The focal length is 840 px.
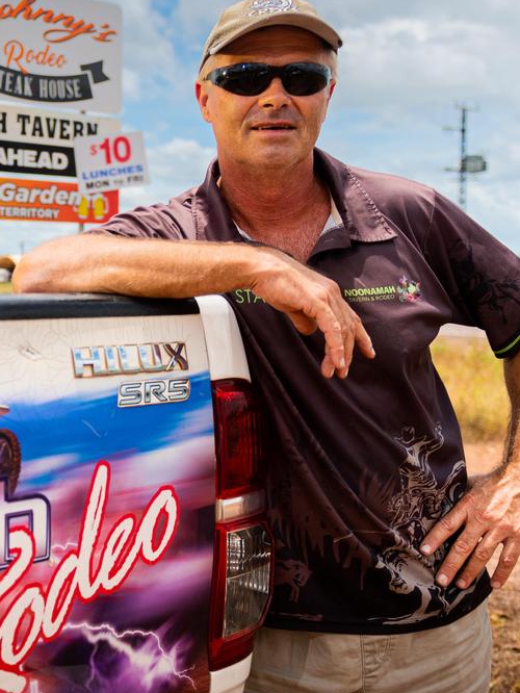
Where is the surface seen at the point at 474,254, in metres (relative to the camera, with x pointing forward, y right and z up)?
(2.31, 0.60, 0.26)

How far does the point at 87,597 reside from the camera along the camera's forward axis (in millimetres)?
1384

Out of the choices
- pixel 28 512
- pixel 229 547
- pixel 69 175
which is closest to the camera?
pixel 28 512

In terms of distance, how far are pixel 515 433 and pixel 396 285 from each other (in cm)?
59

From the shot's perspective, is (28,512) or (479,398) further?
(479,398)

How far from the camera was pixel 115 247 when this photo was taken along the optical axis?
1822 mm

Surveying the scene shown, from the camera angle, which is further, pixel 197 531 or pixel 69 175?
pixel 69 175

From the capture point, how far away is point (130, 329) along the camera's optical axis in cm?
151

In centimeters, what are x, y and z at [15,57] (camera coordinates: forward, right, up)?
(785, -230, 271)

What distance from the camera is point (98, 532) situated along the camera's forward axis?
4.54 feet

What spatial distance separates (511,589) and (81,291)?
10.8 feet

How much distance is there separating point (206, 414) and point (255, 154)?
915 mm

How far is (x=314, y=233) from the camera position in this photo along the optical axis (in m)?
2.25

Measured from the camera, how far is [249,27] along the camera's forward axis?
213 cm

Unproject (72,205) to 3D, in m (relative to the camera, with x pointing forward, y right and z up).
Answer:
(8.27, -1.85, 1.39)

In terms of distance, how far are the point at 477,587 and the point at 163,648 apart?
1.12 metres

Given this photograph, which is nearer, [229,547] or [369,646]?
[229,547]

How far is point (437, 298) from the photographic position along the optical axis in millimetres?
2244

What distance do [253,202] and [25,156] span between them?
20.2 ft

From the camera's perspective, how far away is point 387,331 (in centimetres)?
210

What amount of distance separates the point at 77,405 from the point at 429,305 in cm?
111

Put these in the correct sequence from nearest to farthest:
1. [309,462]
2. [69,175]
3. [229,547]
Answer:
[229,547], [309,462], [69,175]

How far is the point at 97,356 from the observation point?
1426mm
